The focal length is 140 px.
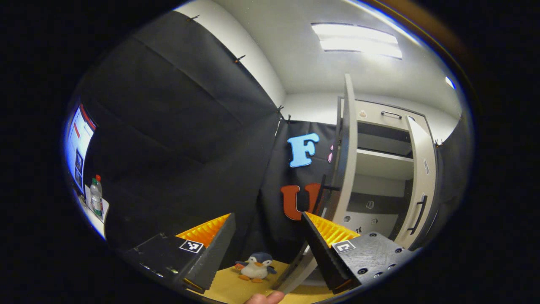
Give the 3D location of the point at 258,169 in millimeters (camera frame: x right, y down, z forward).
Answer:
(-123, 143, 1176)

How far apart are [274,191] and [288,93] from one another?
2.55m

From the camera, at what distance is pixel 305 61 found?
1679 mm

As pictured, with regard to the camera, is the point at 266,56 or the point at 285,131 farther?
the point at 266,56

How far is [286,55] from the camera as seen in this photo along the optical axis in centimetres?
163.1

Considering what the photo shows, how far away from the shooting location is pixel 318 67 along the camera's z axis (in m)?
1.74

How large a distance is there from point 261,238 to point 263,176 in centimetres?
63.3

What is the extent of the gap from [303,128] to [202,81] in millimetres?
1110

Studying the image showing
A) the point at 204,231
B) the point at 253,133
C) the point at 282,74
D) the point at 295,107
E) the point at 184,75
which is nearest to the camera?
the point at 204,231

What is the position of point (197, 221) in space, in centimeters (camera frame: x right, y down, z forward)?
(-45.9, 45.8, 64.1)

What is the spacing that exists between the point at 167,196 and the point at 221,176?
0.39 metres

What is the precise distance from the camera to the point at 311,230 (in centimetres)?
11.0

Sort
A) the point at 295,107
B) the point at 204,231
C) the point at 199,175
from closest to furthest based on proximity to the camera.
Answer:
the point at 204,231 < the point at 199,175 < the point at 295,107

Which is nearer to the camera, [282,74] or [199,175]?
[199,175]

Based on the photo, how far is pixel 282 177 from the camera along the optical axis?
115.1 cm

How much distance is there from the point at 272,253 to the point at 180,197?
88.8cm

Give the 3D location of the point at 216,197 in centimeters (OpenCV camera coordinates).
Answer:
(-35.7, 30.8, 77.7)

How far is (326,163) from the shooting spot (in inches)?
44.26

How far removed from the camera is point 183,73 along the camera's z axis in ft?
1.50

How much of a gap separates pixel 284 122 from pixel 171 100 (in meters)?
1.24

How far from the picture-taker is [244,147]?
103.0 centimetres

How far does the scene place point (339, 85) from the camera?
2.00 m

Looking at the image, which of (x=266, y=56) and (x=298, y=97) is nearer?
(x=266, y=56)
